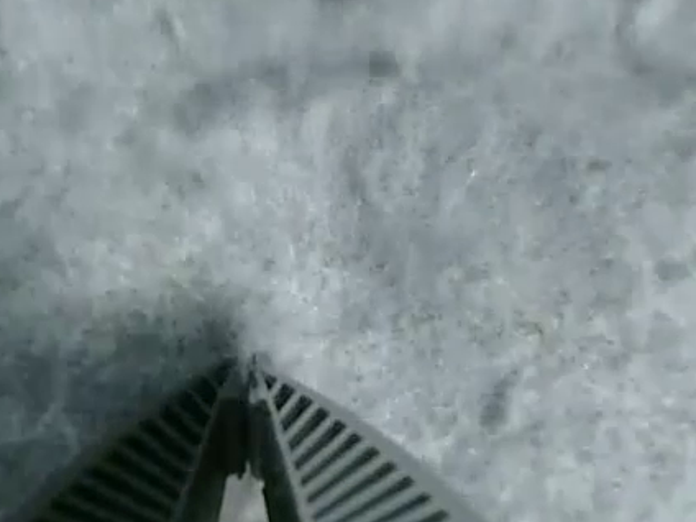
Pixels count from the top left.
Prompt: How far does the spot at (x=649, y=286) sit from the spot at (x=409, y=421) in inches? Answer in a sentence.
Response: From the spot at (x=409, y=421) to the spot at (x=649, y=286) it is 2 in.

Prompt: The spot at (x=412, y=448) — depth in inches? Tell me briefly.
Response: The depth of the spot at (x=412, y=448) is 5 in.

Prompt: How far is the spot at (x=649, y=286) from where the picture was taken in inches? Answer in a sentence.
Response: The image puts the spot at (x=649, y=286) at a depth of 5 in.

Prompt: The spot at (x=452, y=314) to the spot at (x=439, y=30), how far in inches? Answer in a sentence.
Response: The straight-line distance between the spot at (x=452, y=314) and the spot at (x=439, y=30) is 2 in.

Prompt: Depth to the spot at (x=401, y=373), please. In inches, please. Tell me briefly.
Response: The spot at (x=401, y=373) is at a depth of 5 in.

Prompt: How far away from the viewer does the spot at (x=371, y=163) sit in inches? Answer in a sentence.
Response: The distance from the camera to the spot at (x=371, y=163) is 5 in.

